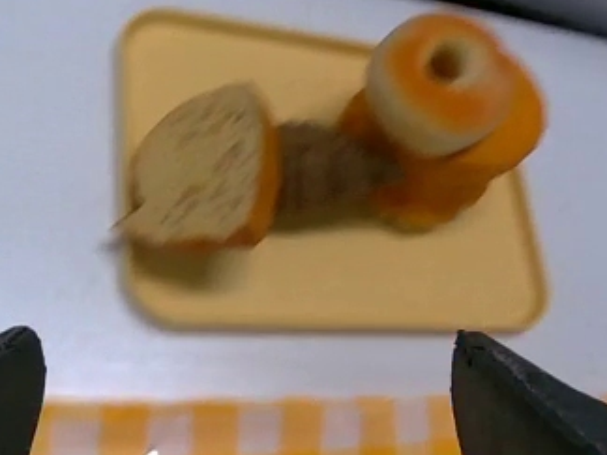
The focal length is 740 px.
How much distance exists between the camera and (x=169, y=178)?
0.417 metres

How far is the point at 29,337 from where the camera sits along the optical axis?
141mm

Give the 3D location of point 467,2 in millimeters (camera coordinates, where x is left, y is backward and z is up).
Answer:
(-144, -664, 198)

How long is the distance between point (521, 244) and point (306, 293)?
189 millimetres

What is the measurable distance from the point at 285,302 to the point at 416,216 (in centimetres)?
11.1

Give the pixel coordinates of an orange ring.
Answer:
(450, 107)

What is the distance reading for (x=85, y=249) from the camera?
423 mm

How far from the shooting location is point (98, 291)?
41.7 cm

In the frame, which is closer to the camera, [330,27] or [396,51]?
[396,51]

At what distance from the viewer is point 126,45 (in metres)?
0.485

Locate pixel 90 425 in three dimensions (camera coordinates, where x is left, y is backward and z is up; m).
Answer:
(0.111, -0.376, -0.104)

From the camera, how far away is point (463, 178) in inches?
18.47

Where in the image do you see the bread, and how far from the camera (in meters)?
[201, 169], 0.411 meters

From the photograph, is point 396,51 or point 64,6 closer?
point 396,51

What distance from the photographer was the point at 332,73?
55.0cm

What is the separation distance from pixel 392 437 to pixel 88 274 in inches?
8.07

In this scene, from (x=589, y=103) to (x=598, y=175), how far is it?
0.240ft

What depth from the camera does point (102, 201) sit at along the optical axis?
1.442 ft

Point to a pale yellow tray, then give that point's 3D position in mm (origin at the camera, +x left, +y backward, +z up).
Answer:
(323,298), at (-12, -474, -46)

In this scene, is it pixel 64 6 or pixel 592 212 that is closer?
pixel 64 6
